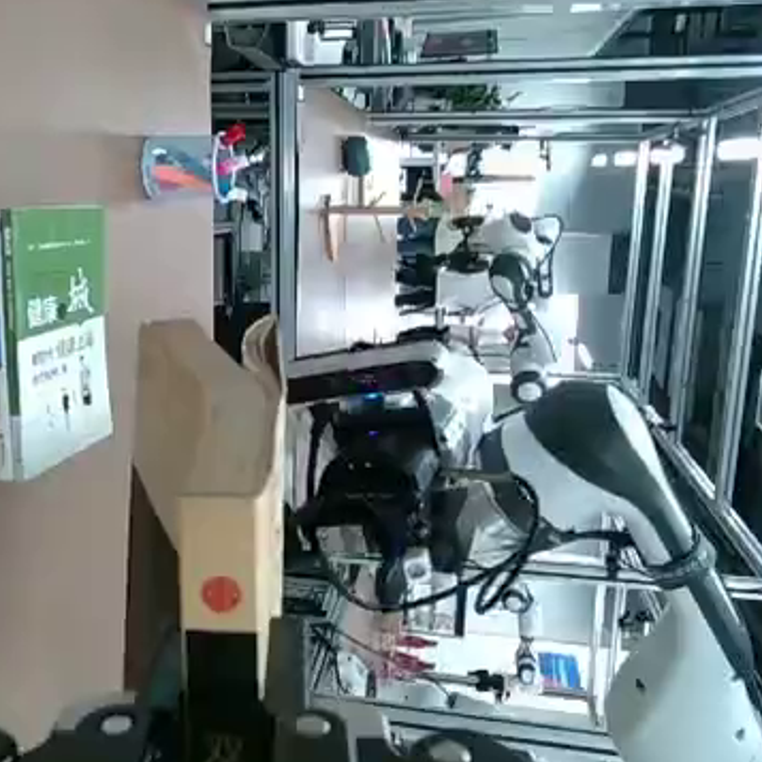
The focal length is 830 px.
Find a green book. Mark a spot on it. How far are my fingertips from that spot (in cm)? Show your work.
Where the fingertips would meet: at (239, 660), depth ≈ 15.6 cm
Green book: at (54, 242), depth ≈ 75.2 cm
Ahead = object depth - fingertip depth = 75.2 - 15.6 = 59.6 cm
Right of the fingertips ≈ -20.0 cm
Down from the fingertips ≈ -18.7 cm
Distance = sqrt(ahead^2 + right^2 + down^2) = sqrt(59.6^2 + (-20.0)^2 + (-18.7)^2) = 65.6 cm
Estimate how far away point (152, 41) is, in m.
1.06
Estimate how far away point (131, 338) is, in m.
1.05
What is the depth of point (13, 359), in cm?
70.5
